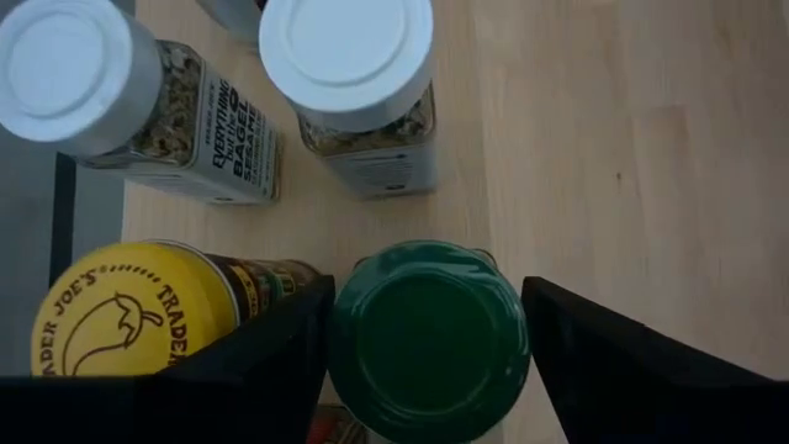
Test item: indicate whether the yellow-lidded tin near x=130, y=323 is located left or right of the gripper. Left, I think.
